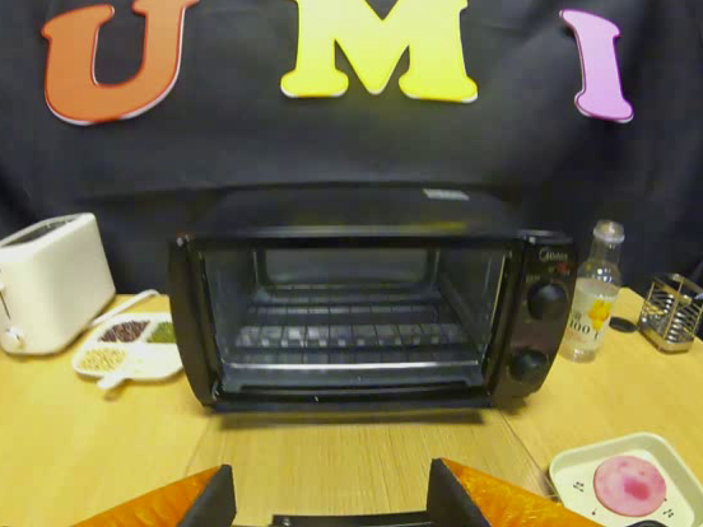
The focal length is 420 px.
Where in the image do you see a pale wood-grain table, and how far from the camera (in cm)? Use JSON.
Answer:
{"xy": [33, 446], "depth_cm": 25.6}

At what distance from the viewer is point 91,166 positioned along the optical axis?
1.836 feet

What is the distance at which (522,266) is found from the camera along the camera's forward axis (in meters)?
0.294

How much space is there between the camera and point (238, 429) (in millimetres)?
320

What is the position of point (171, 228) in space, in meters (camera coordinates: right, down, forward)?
(-0.288, -0.069, 0.609)

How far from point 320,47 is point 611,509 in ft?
2.478

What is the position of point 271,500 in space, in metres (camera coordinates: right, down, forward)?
(-0.057, 0.195, 0.245)

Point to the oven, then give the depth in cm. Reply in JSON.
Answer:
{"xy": [363, 299], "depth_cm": 50.1}

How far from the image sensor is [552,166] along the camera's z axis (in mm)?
665

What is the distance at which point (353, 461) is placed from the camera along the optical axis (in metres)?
0.289

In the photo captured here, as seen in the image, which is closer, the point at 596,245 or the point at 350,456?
the point at 350,456

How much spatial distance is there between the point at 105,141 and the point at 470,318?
62.0 cm

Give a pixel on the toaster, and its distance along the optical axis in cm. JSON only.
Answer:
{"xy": [40, 283], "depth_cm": 37.8}

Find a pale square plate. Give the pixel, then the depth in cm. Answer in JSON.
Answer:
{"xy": [631, 483], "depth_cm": 23.4}

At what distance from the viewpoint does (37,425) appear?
0.931ft

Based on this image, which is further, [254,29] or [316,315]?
[254,29]

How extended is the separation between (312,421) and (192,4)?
2.378ft

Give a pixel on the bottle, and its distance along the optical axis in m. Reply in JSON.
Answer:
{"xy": [594, 312], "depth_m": 0.397}

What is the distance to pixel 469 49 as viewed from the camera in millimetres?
600

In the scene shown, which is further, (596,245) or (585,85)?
(585,85)

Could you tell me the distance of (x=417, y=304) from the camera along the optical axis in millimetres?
486

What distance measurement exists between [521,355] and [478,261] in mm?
106
